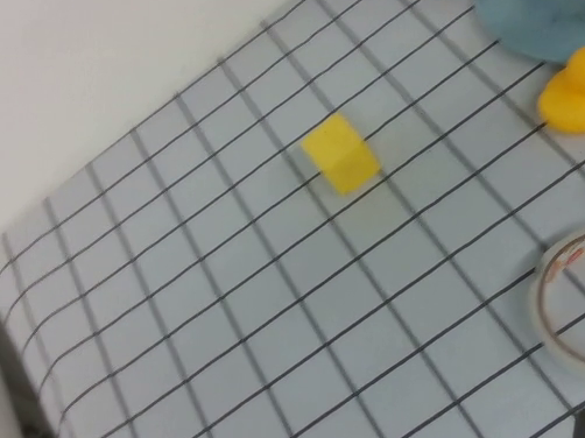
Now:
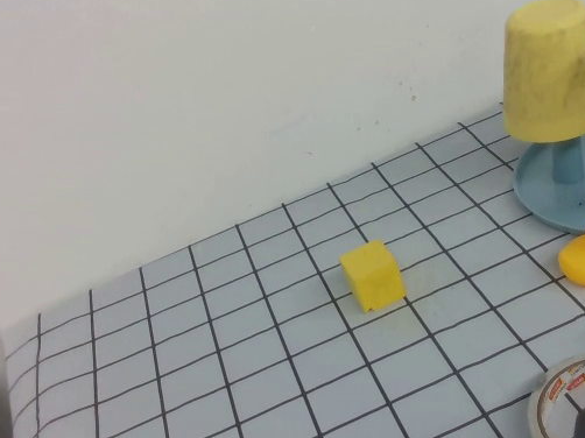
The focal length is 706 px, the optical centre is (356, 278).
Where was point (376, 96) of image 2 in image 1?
out of view
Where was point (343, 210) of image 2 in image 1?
[288, 60]
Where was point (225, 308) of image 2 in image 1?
[194, 205]
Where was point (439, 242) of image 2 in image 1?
[405, 93]
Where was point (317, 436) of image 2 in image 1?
[323, 345]
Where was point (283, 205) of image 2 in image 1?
[221, 61]
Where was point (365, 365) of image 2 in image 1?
[354, 259]
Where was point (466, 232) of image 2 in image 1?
[432, 74]
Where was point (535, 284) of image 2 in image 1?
[516, 137]
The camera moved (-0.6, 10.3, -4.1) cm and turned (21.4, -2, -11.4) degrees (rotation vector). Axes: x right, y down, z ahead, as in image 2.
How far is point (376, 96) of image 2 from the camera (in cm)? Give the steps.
Match in image 1: out of view, so can't triangulate
Depth by eye ≈ 67.9 cm
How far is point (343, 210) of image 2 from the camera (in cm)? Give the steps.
Match in image 1: (288, 60)
Lens distortion: small
With the camera's turn undone = (288, 60) rotated by (-21.4, 2, 11.4) degrees = (332, 323)
Parallax in y = 323 - 210 = 113 px
Pixels from centre = 323 - 278 = 45 px
Depth = (focal length × move down - pixels from centre × move ahead) / parallax = (706 × 10.3 - 45 × (-4.1)) / 113 = (7271.8 - (-184.5)) / 113 = 7456.3 / 113 = 66.0 cm
